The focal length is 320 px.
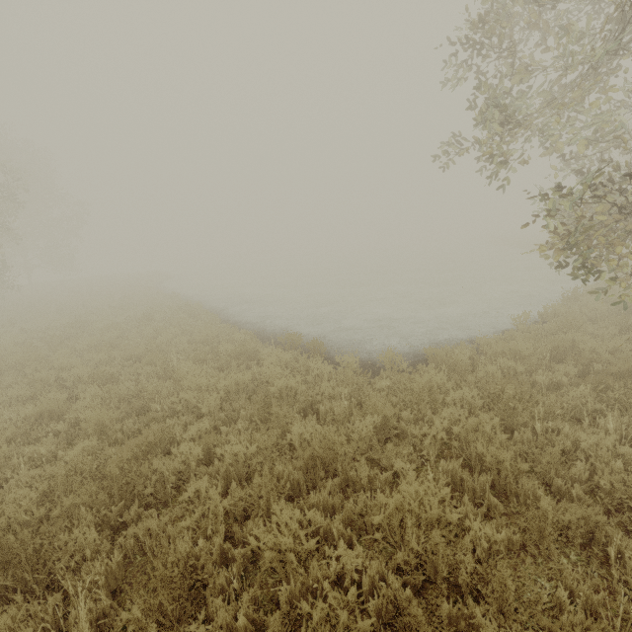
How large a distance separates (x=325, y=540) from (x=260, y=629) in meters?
0.97

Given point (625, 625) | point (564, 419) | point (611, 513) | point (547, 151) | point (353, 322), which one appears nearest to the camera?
point (625, 625)

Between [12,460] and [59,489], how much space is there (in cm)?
155

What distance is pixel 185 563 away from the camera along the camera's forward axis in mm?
3062

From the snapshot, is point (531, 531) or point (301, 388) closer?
point (531, 531)

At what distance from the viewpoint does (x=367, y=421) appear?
4.44 m

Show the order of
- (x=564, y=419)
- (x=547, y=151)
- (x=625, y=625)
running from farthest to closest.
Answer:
(x=547, y=151) > (x=564, y=419) > (x=625, y=625)

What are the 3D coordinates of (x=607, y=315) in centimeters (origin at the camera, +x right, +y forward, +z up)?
(802, 869, 1)

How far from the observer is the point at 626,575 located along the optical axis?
275cm

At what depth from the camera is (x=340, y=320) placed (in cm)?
1244

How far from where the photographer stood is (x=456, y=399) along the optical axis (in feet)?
16.7

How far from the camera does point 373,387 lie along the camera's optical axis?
238 inches

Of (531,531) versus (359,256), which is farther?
(359,256)

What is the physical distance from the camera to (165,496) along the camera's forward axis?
4.09 metres

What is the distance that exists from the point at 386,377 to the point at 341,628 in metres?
4.56

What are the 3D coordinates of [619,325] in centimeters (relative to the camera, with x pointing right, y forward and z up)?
(718, 747, -22)

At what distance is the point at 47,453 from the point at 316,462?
4.12m

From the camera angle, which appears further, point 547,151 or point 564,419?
point 547,151

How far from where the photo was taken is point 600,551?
119 inches

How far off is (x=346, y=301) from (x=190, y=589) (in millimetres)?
13988
